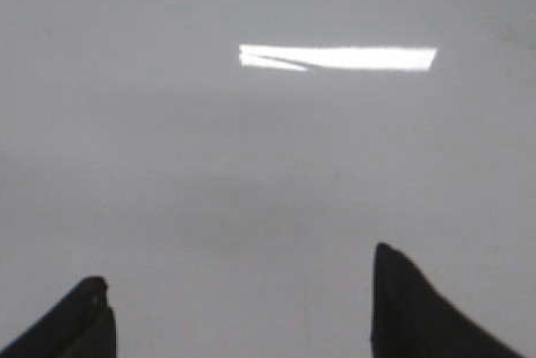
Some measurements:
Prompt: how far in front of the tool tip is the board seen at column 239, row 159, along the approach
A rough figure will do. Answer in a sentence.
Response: The gripper's remaining advance to be level with the board seen at column 239, row 159 is 10 inches.

